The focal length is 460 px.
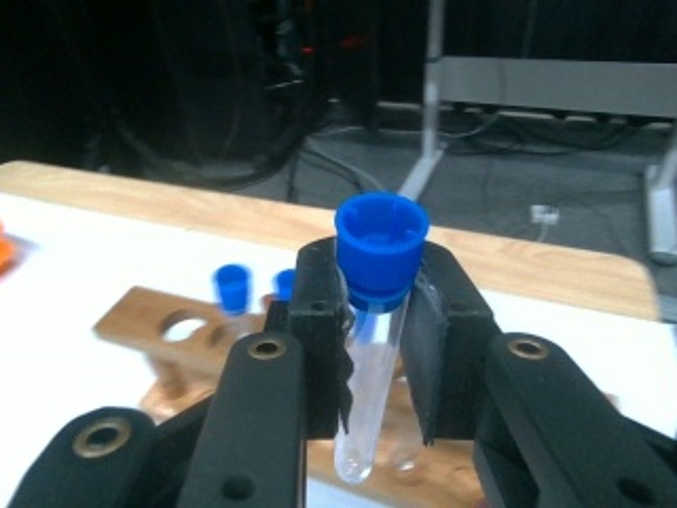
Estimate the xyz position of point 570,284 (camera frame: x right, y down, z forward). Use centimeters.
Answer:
(18.9, 2.5, 38.0)

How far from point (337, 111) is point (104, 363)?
2.070 m

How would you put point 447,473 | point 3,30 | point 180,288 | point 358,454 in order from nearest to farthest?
1. point 358,454
2. point 447,473
3. point 180,288
4. point 3,30

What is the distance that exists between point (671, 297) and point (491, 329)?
139.4 cm

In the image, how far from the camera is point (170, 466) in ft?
0.188

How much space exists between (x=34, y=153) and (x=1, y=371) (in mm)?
1322

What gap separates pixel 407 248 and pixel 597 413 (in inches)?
1.24

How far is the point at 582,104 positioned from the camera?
1483 mm

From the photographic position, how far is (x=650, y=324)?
0.320 meters

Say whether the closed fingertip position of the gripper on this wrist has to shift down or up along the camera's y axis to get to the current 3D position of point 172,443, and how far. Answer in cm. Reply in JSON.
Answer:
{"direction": "down", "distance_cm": 1.8}

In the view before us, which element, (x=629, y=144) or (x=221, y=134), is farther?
(x=629, y=144)

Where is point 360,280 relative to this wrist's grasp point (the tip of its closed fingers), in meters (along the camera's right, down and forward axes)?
(-0.002, -0.002, -0.040)

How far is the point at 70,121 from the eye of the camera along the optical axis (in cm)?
148.9

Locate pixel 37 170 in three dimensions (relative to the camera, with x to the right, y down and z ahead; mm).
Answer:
(-416, -115, 618)

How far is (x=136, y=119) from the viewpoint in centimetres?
160.0

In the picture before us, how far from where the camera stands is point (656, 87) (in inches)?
54.19

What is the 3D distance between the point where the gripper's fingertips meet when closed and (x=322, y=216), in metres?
0.372

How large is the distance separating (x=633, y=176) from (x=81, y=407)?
71.92 inches

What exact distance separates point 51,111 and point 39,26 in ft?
0.795

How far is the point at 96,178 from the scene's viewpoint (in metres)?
0.585

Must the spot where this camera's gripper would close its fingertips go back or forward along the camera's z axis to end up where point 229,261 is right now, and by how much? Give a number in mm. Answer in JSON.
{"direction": "forward", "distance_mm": 291}

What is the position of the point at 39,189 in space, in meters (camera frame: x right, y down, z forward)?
(-0.384, -0.083, 0.574)

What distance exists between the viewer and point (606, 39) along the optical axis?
160.4 centimetres

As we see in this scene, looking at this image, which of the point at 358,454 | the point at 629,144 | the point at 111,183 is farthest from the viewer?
the point at 629,144

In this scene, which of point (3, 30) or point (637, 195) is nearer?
point (3, 30)

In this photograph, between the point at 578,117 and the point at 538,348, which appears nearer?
the point at 538,348

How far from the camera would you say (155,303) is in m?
0.242
